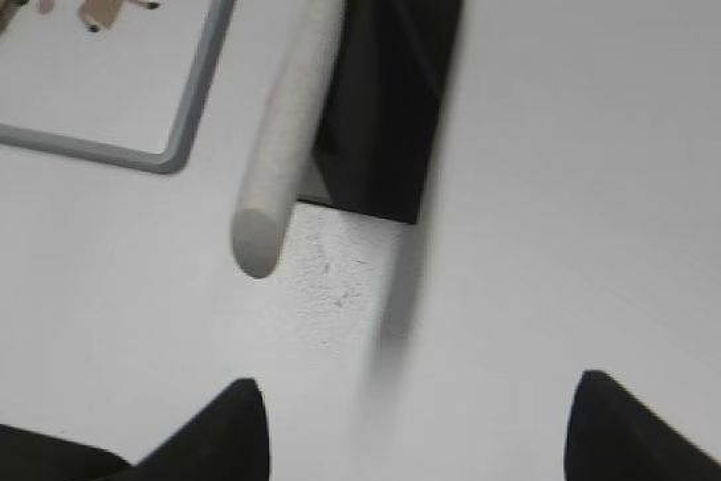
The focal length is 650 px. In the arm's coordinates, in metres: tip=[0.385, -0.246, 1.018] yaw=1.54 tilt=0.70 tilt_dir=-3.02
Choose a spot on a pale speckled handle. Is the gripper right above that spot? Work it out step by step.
Pale speckled handle: at (296, 102)
Where the gripper would land: (467, 457)
Offset right in the image ≈ -0.052 m
Offset up in the image ≈ 0.120 m
Image right, in the arm's axes = (cos(yaw), sin(yaw)) = (cos(1.54), sin(1.54)) = (0.031, 1.000)
Image up, in the arm's axes = (-sin(yaw), cos(yaw)) = (-1.000, 0.031)
Move = offset right × image right + offset up × image up = -0.052 × (0.031, 1.000) + 0.120 × (-1.000, 0.031) = (-0.122, -0.048) m
Target = tip + move = (0.385, -0.246) + (-0.122, -0.048) = (0.263, -0.294) m
Distance to move = √((-0.122)² + (-0.048)²) = 0.131 m
Lined up (within 0.02 m)? 0.131 ≥ 0.02, so no
